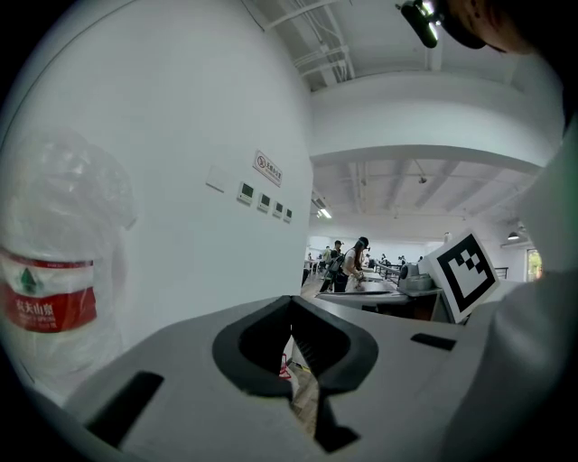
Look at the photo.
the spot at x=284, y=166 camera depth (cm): 90.0
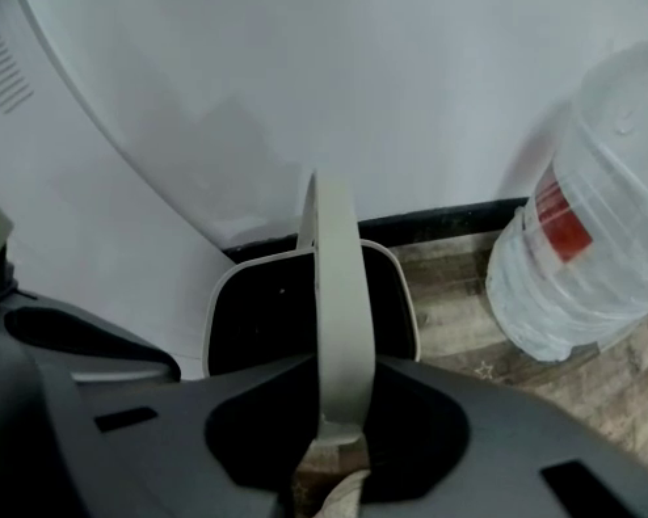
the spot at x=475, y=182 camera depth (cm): 28.1
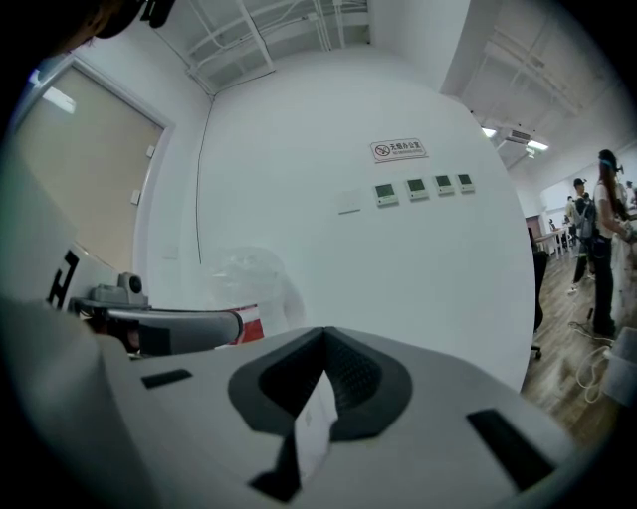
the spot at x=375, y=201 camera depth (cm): 54.7
